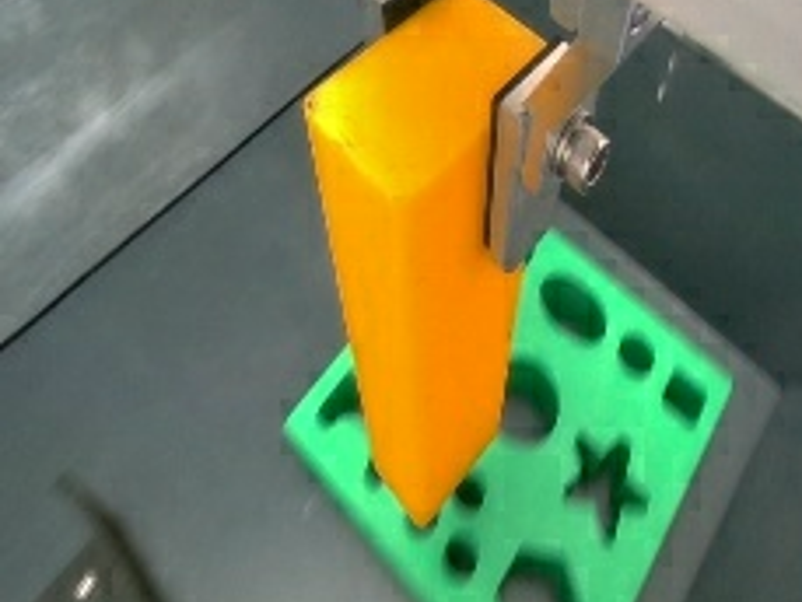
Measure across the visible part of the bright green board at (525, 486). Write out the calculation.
Physical size ≈ 24.6 cm
Edges: (406, 582), (698, 348)
Size in pixels = √((698 - 406)² + (582 - 348)²) = 374 px
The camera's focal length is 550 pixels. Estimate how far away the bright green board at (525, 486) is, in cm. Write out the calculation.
Distance from the camera = focal length × physical size / size in pixels = 550 × 24.6 / 374 = 36.2 cm
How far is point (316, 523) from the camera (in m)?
0.40
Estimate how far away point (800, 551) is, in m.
0.35
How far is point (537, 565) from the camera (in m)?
0.36
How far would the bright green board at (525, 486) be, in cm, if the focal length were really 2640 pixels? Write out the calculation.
Distance from the camera = focal length × physical size / size in pixels = 2640 × 24.6 / 374 = 173.6 cm
